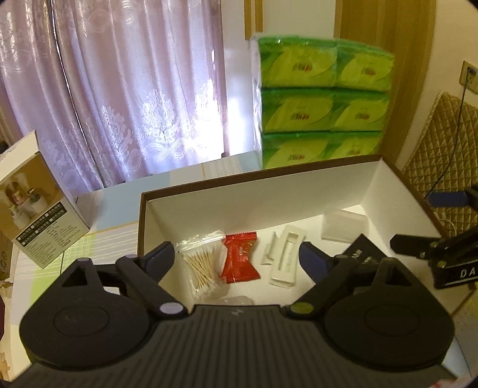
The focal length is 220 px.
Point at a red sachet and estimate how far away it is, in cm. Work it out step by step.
Pixel: (240, 258)
Endpoints: (237, 233), (241, 282)
Size in the image = √((241 - 237)² + (282 - 233)²) = 49 px
Actual size ≈ 6.7 cm
Depth = focal length × actual size / size in the image = 220 × 6.7 / 49 = 30.1 cm
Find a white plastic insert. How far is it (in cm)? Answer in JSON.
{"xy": [285, 254], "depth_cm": 28.1}
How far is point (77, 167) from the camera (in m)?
1.039
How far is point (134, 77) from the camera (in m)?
0.929
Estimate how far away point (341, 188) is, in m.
0.312
